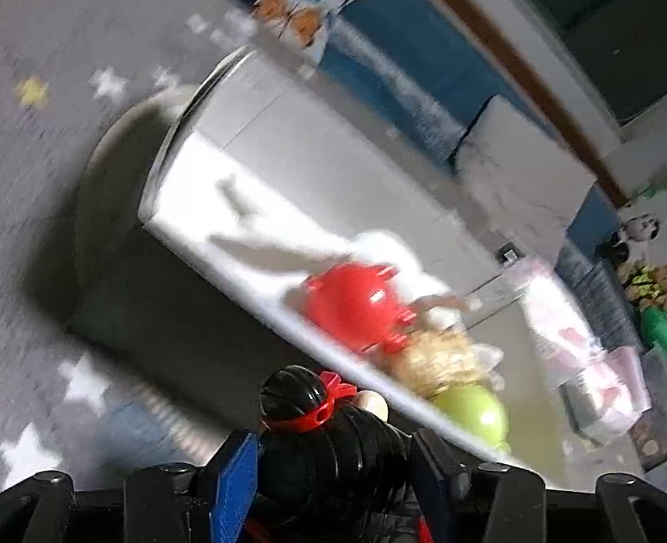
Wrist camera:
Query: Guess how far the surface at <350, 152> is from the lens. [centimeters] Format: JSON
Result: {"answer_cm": 36.8}
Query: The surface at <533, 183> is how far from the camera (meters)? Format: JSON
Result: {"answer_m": 2.092}
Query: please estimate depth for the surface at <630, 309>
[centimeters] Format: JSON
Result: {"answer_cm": 225.0}
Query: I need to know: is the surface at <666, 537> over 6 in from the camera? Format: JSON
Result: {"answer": false}
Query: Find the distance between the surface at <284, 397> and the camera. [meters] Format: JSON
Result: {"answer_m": 0.156}
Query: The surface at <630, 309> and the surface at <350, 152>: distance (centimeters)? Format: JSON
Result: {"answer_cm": 228.4}
